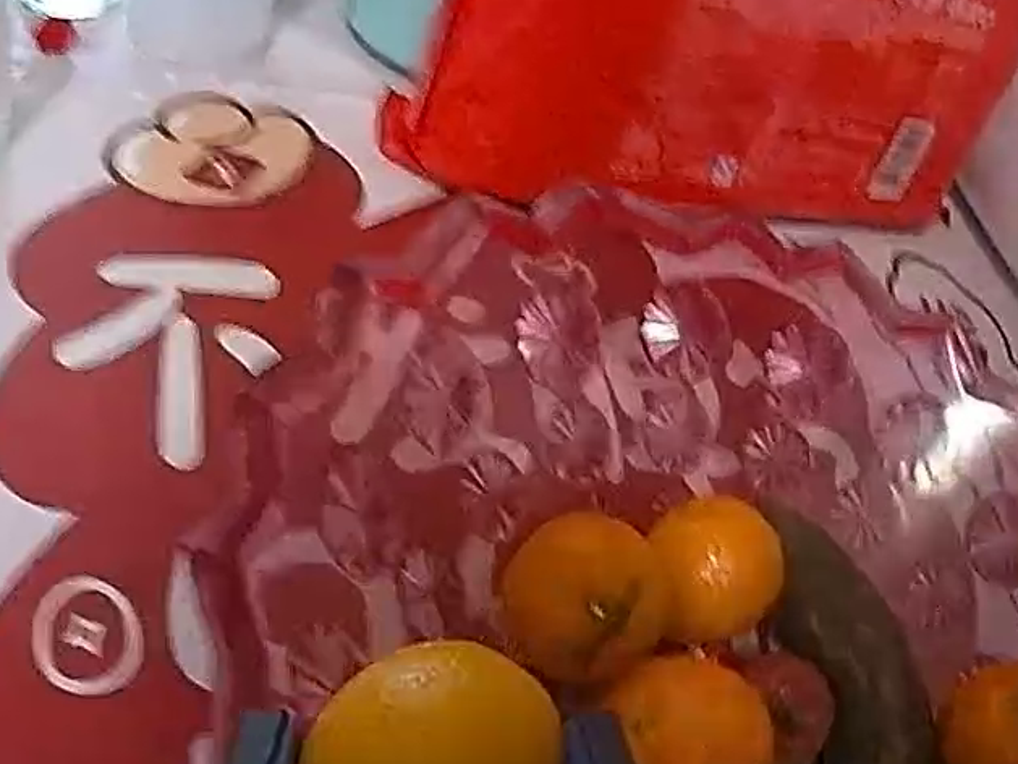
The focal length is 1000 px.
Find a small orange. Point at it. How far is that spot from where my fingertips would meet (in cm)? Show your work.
Where the fingertips would meet: pixel (412, 752), depth ≈ 13.1 cm
Small orange: pixel (712, 543), depth ≈ 24.0 cm
Ahead = object depth − fingertip depth = 24.0 − 13.1 = 10.9 cm
Right of the fingertips ≈ 7.4 cm
Down from the fingertips ≈ -2.2 cm
Total distance = √(ahead² + right² + down²) = √(10.9² + 7.4² + (-2.2)²) = 13.4 cm
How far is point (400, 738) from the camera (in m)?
0.107
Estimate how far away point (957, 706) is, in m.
0.229
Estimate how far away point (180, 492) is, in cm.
25.8
